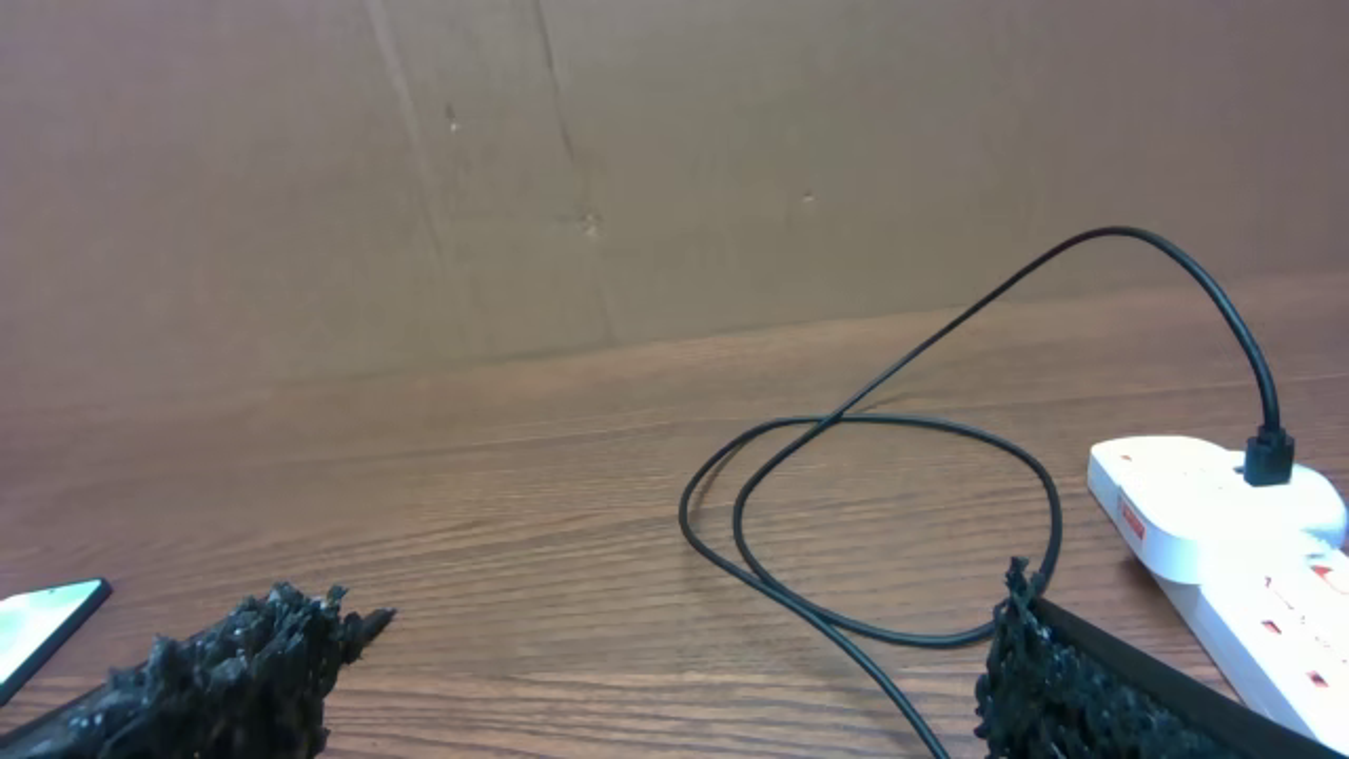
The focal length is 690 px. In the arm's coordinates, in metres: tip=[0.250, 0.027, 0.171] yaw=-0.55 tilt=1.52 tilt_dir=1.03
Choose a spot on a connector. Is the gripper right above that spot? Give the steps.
Connector: pixel (1267, 471)
Spot straight below the gripper: below the picture
Offset right in the picture ≈ 0.214 m
Offset up in the picture ≈ 0.150 m
Picture right, in the arm's axes = (cos(yaw), sin(yaw)) = (cos(-0.55), sin(-0.55)) = (0.853, -0.523)
Picture up, in the arm's axes = (-sin(yaw), cos(yaw)) = (0.523, 0.853)
Move = offset right · picture right + offset up · picture up = 0.214 · (0.853, -0.523) + 0.150 · (0.523, 0.853) = (0.261, 0.016) m
Goal = tip + move = (0.250, 0.027) + (0.261, 0.016) = (0.511, 0.043) m
Length of the move = √(0.261² + 0.016²) = 0.261 m
Lined up (within 0.02 m)? 0.261 ≥ 0.02, so no
